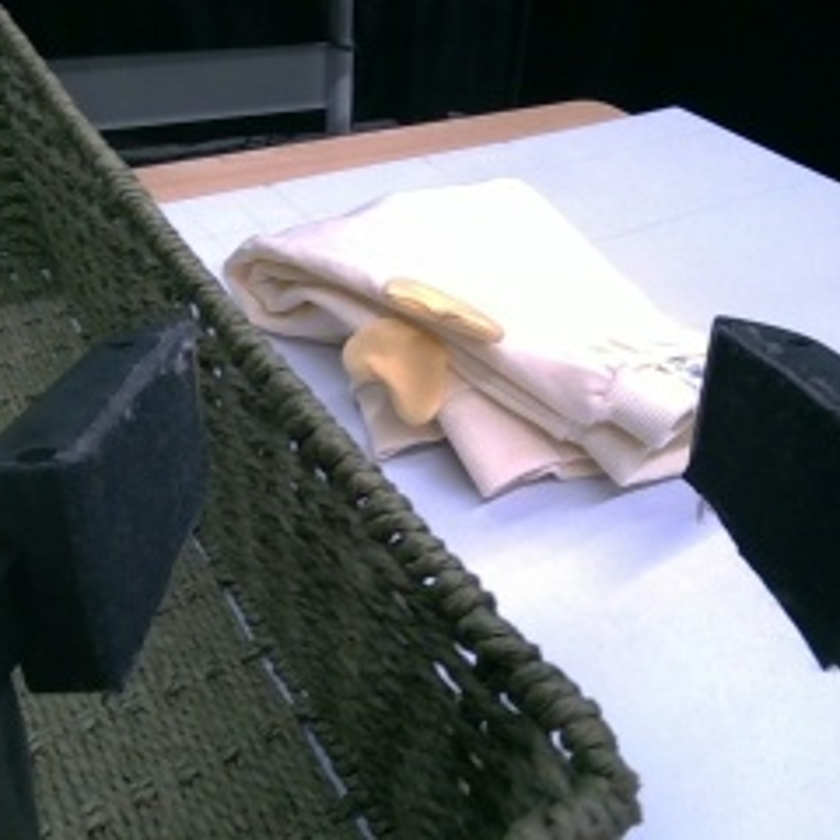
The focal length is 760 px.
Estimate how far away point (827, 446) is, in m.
0.081
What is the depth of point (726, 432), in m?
0.101
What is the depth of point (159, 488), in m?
0.093
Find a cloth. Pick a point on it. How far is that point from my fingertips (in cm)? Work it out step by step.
Where the fingertips would meet: pixel (447, 387), depth ≈ 10.8 cm
Cloth: pixel (512, 355), depth ≈ 27.2 cm
Forward = object depth - fingertip depth = 27.2 - 10.8 = 16.4 cm
Right of the fingertips ≈ 3.1 cm
Down from the fingertips ≈ -1.9 cm
Total distance = sqrt(forward^2 + right^2 + down^2) = sqrt(16.4^2 + 3.1^2 + (-1.9)^2) = 16.8 cm
